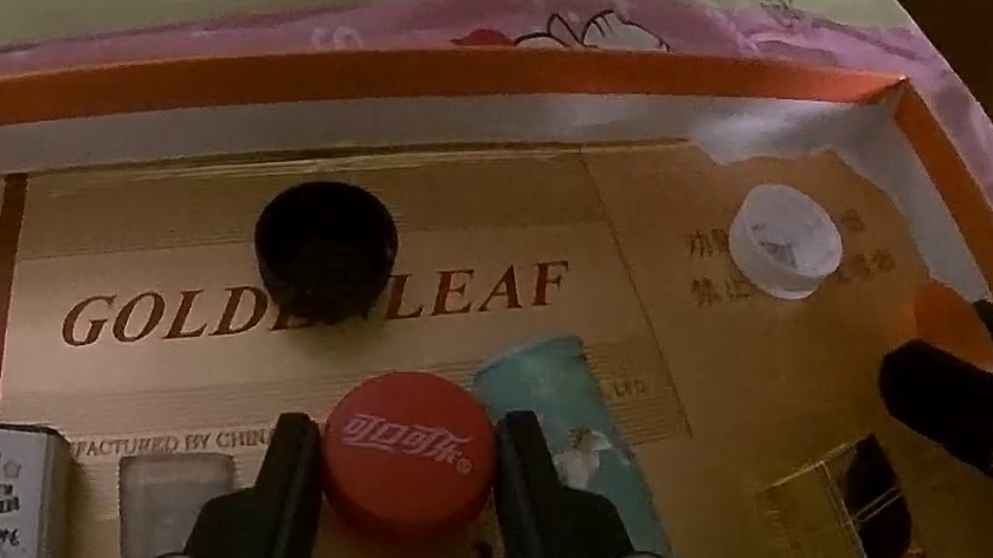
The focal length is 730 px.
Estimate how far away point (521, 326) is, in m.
0.157
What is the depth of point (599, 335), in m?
0.157
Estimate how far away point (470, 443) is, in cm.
11.7
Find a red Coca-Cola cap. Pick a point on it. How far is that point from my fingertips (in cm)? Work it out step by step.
Where the fingertips would meet: at (409, 436), depth ≈ 13.1 cm
Red Coca-Cola cap: at (408, 458), depth ≈ 11.6 cm
Ahead = object depth - fingertip depth = 11.6 - 13.1 = -1.5 cm
Right of the fingertips ≈ 0.0 cm
Down from the fingertips ≈ 0.0 cm
Straight-line distance = sqrt(ahead^2 + right^2 + down^2) = sqrt((-1.5)^2 + 0.0^2 + 0.0^2) = 1.5 cm
